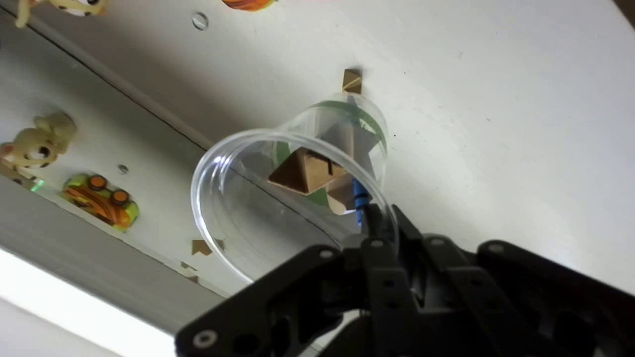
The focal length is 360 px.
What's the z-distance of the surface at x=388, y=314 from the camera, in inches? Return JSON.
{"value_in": 3.4}
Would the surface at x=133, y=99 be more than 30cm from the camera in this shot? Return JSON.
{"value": true}
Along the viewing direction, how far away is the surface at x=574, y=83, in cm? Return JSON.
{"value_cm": 39.3}
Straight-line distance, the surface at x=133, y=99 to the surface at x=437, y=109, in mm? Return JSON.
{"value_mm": 418}
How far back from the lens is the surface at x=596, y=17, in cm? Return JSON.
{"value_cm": 35.1}
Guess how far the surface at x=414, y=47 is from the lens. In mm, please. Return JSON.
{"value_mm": 402}
